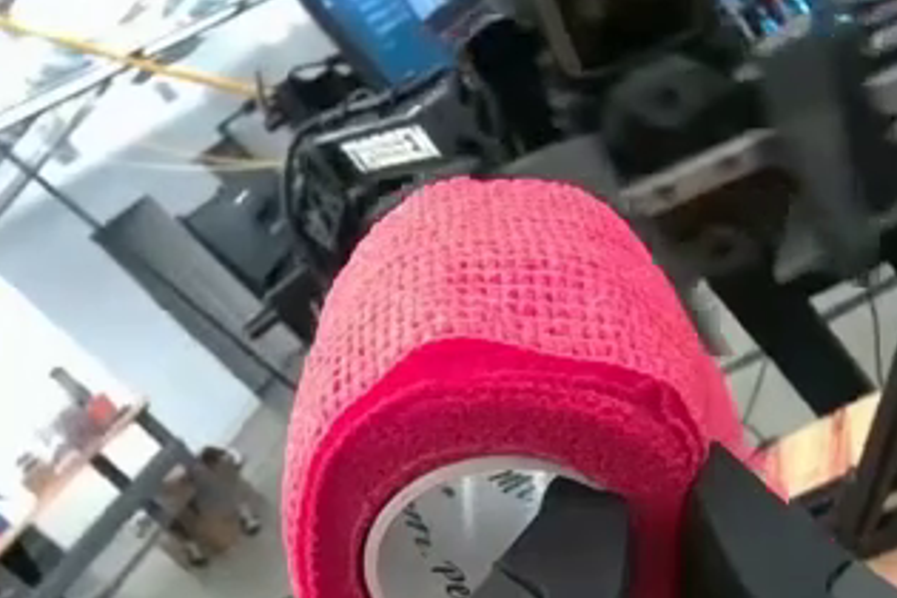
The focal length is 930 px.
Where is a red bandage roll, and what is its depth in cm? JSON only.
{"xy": [513, 368], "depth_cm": 9.6}
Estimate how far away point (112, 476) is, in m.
4.67
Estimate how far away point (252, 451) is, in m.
5.41
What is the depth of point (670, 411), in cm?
9.8
